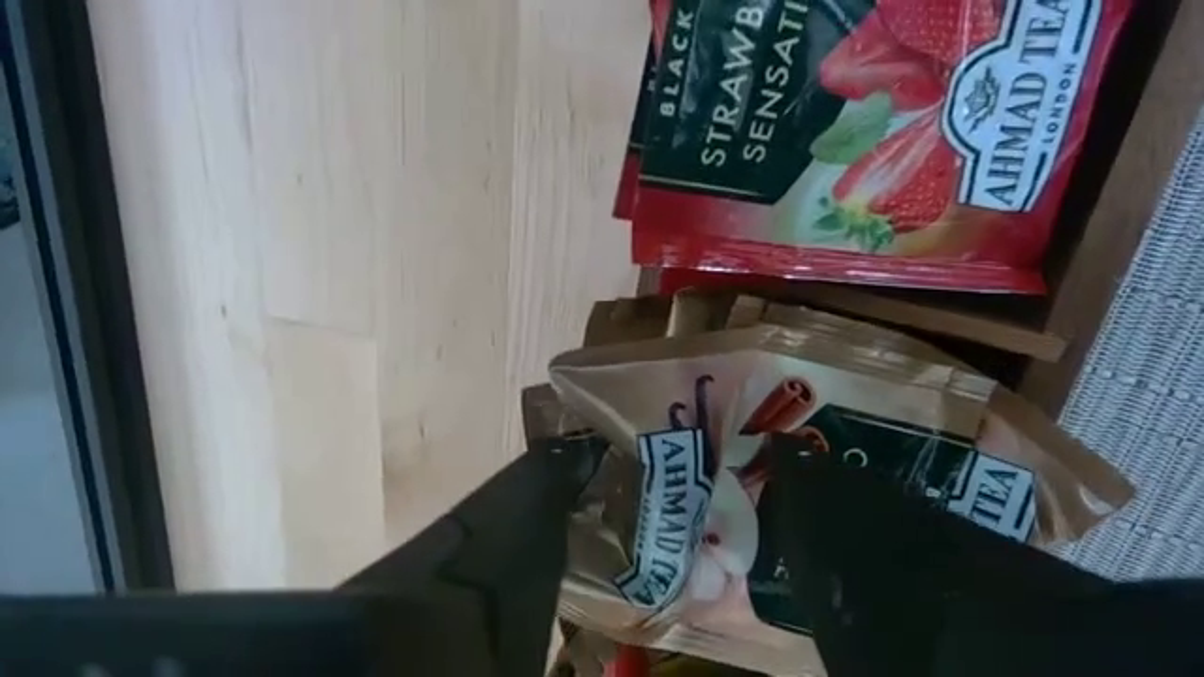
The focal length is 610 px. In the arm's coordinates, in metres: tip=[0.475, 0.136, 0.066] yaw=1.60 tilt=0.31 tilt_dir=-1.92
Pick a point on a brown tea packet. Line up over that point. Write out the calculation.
Brown tea packet: at (727, 512)
Spot straight below the gripper: (663, 451)
Gap right in the picture ≈ 0.012 m
Gap up in the picture ≈ -0.006 m
Picture right, in the arm's axes = (cos(yaw), sin(yaw)) = (cos(1.60), sin(1.60)) = (-0.029, 1.000)
Picture up, in the arm's axes = (-sin(yaw), cos(yaw)) = (-1.000, -0.029)
Move = gap right × picture right + gap up × picture up = 0.012 × (-0.029, 1.000) + (-0.006) × (-1.000, -0.029) = (0.006, 0.012) m
Target = tip + move = (0.475, 0.136) + (0.006, 0.012) = (0.481, 0.148) m
Distance to move = √(0.006² + 0.012²) = 0.013 m
Lined up before the move (within 0.02 m)? 0.013 < 0.02, so yes
